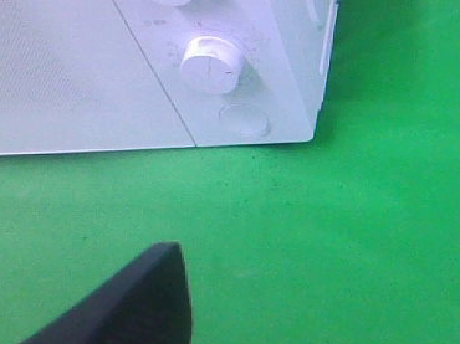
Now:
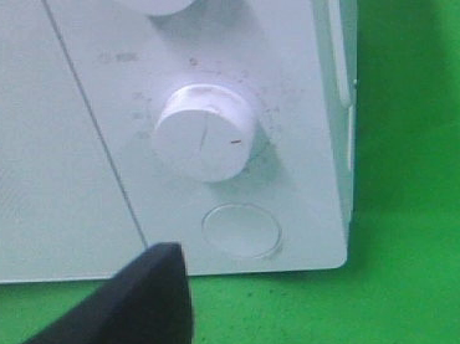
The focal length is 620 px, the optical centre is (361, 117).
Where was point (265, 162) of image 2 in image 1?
[251, 79]
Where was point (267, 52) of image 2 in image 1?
[244, 18]
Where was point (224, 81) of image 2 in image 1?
[220, 35]
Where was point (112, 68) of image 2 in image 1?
[152, 28]
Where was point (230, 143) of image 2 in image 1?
[225, 73]
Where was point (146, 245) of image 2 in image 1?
[186, 127]
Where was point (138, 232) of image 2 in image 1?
[180, 119]
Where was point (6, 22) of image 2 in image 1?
[87, 3]
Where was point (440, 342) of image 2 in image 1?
[371, 187]
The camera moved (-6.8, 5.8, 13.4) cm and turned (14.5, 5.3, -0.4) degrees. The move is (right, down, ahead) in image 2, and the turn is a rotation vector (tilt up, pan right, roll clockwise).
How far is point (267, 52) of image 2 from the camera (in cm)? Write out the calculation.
Same point in image 1: (244, 18)
Lens distortion: small
With the camera's turn undone = (244, 18) rotated by (-14.5, -5.3, 0.4) degrees = (184, 175)
Disparity in y = 175 - 52 = 123 px
Pixels from centre = 175 - 117 = 58 px
Depth = (focal length × move down - pixels from centre × move ahead) / disparity = (620 × 5.8 - 58 × 13.4) / 123 = (3596 - 777.2) / 123 = 2818.8 / 123 = 22.9 cm
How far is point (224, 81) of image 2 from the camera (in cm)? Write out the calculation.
Same point in image 1: (220, 35)
Lens distortion: small
With the camera's turn undone = (220, 35) rotated by (-14.5, -5.3, 0.4) degrees = (158, 192)
Disparity in y = 192 - 81 = 111 px
Pixels from centre = 192 - 117 = 75 px
Depth = (focal length × move down - pixels from centre × move ahead) / disparity = (620 × 5.8 - 75 × 13.4) / 111 = (3596 - 1005) / 111 = 2591 / 111 = 23.3 cm
